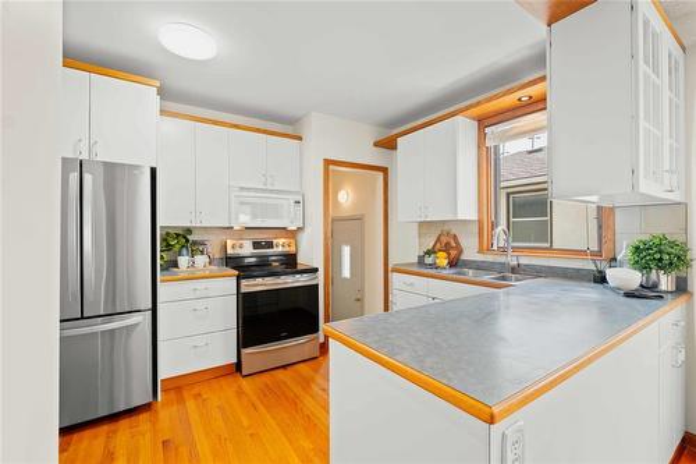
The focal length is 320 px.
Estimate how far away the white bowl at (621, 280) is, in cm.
179.3
